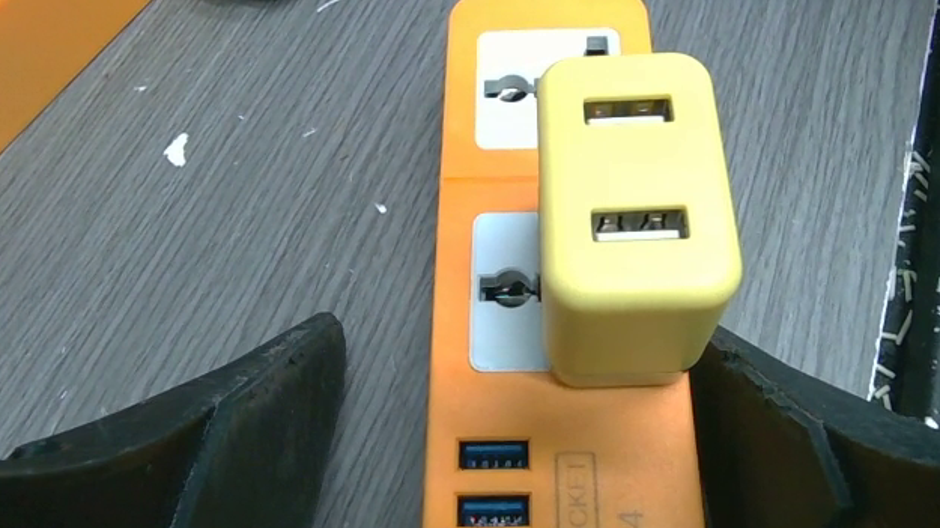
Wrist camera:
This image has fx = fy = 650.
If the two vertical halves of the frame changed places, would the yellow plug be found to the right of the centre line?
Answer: no
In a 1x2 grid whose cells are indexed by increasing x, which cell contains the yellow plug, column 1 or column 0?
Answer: column 1
